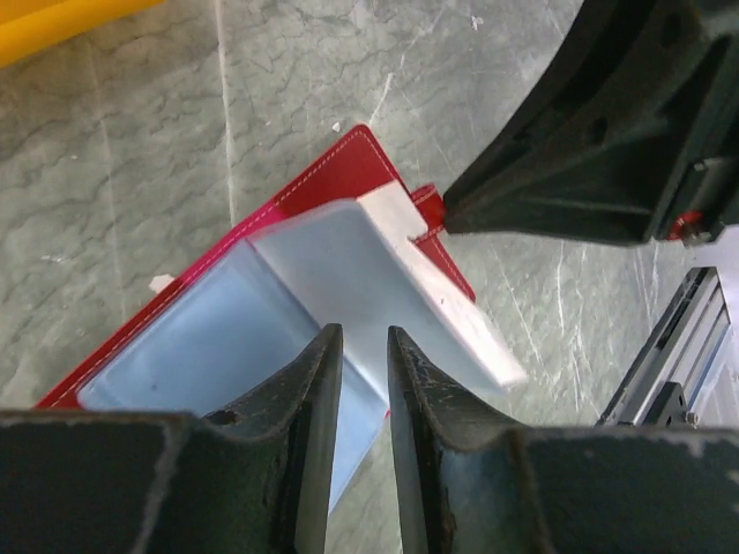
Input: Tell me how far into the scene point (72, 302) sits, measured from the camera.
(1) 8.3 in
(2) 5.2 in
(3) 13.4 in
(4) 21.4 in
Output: 2
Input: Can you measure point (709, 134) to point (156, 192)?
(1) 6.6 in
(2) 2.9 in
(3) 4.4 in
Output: 1
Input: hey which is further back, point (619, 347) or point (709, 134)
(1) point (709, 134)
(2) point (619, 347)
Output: 2
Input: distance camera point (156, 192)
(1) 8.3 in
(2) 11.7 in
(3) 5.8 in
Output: 3
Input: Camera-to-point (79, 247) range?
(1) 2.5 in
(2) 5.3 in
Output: 2
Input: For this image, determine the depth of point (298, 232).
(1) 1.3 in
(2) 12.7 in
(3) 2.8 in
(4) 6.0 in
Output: 4
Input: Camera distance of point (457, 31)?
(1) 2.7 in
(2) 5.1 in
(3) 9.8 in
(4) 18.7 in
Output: 3
